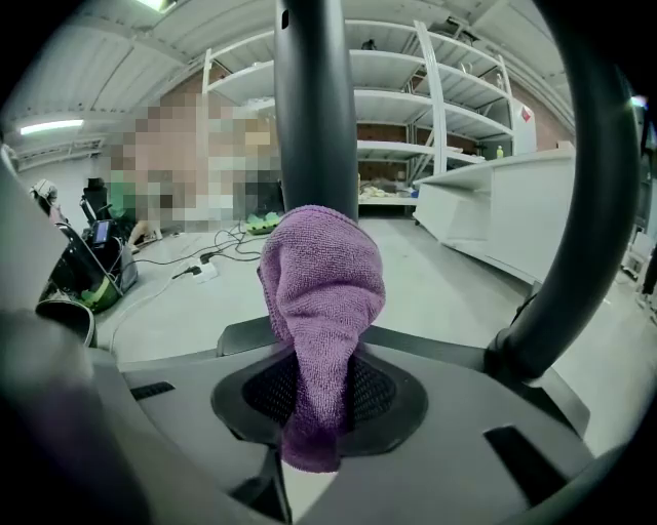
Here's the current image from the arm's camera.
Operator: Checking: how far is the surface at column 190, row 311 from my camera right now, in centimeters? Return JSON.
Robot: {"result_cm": 34}
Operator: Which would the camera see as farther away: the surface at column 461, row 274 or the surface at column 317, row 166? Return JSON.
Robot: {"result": "surface at column 461, row 274"}
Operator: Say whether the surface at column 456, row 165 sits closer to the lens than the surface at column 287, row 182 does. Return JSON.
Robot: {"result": false}
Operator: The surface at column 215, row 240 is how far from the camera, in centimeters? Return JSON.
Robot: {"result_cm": 101}
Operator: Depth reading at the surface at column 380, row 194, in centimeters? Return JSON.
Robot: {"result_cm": 117}
